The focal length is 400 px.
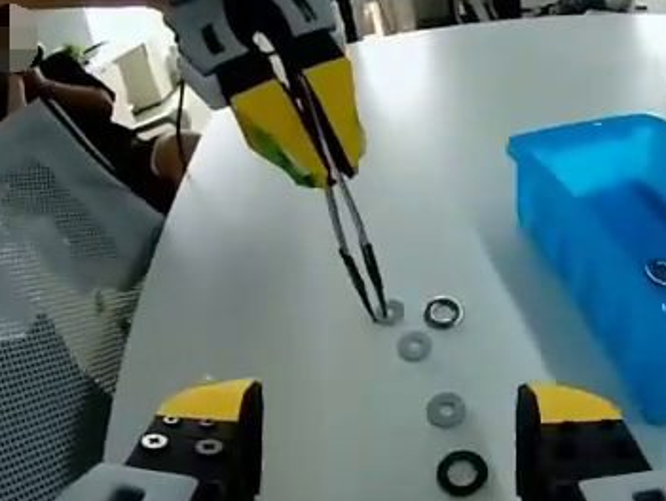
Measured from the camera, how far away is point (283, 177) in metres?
0.340

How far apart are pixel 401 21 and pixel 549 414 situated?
3.166 metres

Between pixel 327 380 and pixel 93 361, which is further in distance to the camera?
pixel 93 361

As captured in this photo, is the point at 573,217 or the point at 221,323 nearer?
the point at 573,217

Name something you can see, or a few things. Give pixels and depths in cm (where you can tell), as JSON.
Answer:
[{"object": "washers", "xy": [444, 314], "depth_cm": 19.3}, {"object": "tweezers", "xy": [353, 240]}]

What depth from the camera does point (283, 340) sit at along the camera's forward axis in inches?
8.09

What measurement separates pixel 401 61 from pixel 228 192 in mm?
365

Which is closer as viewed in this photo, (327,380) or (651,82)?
(327,380)

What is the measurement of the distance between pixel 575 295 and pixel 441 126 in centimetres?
23.0

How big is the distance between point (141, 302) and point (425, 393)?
19.6 centimetres

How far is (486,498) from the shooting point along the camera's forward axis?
0.395 feet

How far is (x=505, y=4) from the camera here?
1.928 m

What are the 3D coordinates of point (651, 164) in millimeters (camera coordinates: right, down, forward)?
(214, -54, 203)

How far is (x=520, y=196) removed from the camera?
0.213 m

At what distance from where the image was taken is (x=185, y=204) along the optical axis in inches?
13.69

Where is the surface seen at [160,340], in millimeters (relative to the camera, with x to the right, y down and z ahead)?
(-105, 56, 223)

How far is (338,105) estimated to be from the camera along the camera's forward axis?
15.2 centimetres

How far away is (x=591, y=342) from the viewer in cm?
15.5
